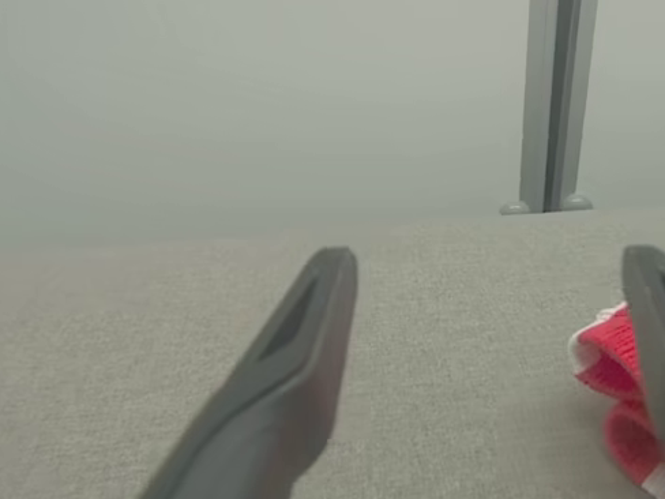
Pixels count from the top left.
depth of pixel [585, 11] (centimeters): 63.9
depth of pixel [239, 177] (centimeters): 73.2
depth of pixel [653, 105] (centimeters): 68.4
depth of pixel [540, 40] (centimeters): 65.2
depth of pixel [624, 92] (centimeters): 67.9
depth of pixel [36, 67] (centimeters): 68.0
